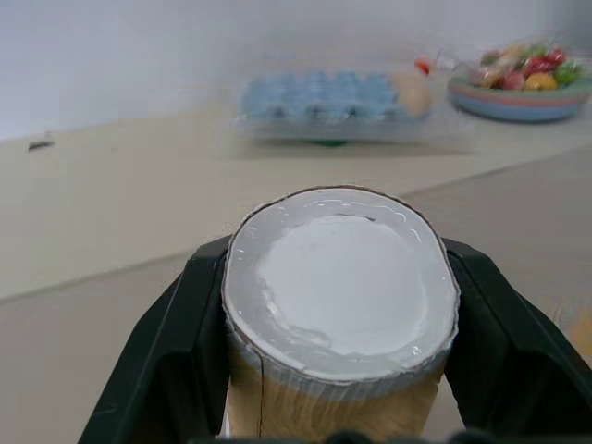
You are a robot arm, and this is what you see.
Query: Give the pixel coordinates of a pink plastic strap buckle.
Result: I can't see the pink plastic strap buckle here.
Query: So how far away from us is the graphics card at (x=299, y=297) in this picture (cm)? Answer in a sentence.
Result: I can't answer that: there isn't a graphics card in the photo.
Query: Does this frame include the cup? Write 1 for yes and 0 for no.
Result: 1
